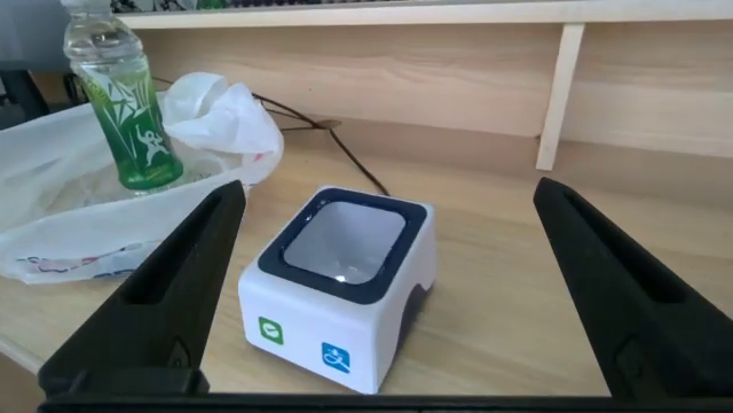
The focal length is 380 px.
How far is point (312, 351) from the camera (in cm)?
20.7
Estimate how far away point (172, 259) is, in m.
0.09
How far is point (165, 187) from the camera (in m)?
0.42
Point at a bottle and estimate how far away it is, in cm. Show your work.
Position in the image: (103, 46)
Opposite edges: (91, 102), (150, 77)
Size in pixels = sqrt((150 - 91)^2 + (102 - 77)^2) = 64 px
Actual size: about 5.9 cm
Depth = focal length * actual size / size in pixels = 380 * 5.9 / 64 = 35.0 cm
